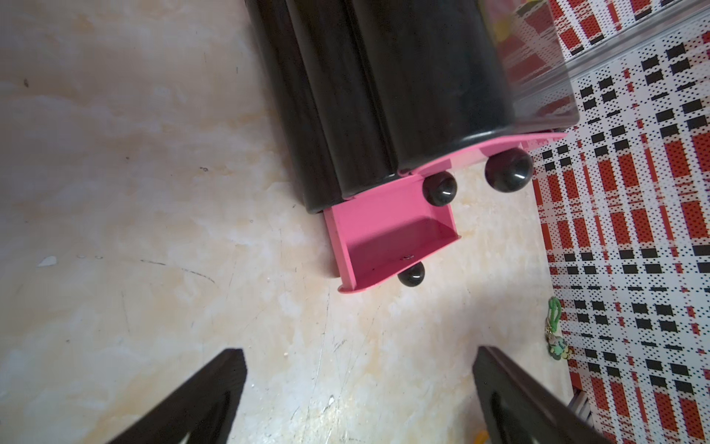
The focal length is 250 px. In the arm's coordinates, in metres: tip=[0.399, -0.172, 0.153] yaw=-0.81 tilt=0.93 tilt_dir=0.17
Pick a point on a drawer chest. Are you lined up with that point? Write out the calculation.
Drawer chest: pixel (402, 77)
Where the gripper would land if lowered straight down: (257, 323)
Error right in the image ≈ 0.014 m
Error up in the image ≈ 0.115 m
Image right, in the arm's axes = (cos(yaw), sin(yaw)) = (cos(-0.81), sin(-0.81)) = (0.689, -0.724)
Image up, in the arm's axes = (-sin(yaw), cos(yaw)) = (0.724, 0.689)
Move = error right × image right + error up × image up = 0.014 × (0.689, -0.724) + 0.115 × (0.724, 0.689) = (0.093, 0.069) m
Target = tip + move = (0.399, -0.172) + (0.093, 0.069) = (0.492, -0.103) m
Length of the move = √(0.093² + 0.069²) = 0.116 m
Lined up (within 0.02 m)? 0.116 ≥ 0.02, so no
